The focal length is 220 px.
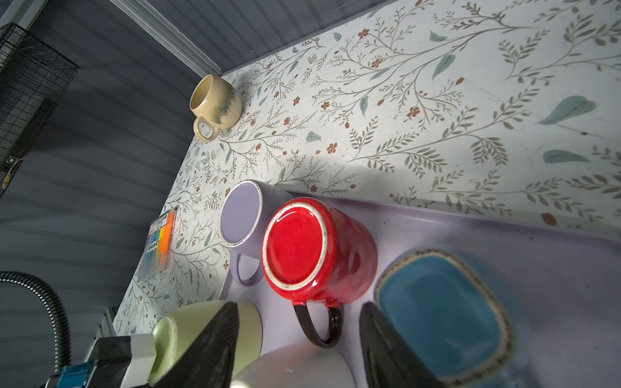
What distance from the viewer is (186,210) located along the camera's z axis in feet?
1.694

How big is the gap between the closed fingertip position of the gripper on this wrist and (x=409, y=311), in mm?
57

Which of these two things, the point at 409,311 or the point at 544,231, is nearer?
the point at 409,311

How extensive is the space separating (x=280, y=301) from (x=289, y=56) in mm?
446

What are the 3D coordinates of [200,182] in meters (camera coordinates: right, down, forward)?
(-0.237, -0.015, 0.522)

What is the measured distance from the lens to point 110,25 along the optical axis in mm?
548

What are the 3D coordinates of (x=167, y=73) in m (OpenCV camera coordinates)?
(-0.395, -0.324, 0.650)

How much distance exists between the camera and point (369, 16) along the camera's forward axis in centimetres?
35.6

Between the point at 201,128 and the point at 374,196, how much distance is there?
410 mm

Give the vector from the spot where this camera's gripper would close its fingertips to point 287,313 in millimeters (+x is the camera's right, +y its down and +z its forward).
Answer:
(-13, 90, 168)

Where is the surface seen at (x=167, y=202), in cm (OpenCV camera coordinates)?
(-36.6, 3.4, 60.2)

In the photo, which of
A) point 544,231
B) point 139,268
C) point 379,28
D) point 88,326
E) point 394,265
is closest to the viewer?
point 394,265

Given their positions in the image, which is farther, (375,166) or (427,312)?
(375,166)

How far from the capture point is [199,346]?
0.068 m

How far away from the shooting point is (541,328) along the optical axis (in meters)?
0.144

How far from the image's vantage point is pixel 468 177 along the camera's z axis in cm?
20.0

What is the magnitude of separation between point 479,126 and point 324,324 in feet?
0.793

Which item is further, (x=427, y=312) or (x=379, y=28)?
(x=379, y=28)

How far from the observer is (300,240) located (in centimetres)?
18.4

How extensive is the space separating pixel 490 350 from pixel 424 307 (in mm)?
25

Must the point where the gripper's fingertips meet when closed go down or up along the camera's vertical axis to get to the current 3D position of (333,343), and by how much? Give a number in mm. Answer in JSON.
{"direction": "down", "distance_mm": 82}

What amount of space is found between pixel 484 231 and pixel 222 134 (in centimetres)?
52.1

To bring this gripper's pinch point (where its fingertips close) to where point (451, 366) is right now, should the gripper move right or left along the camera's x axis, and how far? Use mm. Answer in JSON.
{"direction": "right", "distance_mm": 65}

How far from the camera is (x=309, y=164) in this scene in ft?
1.076

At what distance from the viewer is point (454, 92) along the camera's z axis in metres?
0.233

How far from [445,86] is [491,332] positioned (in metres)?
0.240

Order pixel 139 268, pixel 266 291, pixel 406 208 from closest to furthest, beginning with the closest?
pixel 406 208 < pixel 266 291 < pixel 139 268
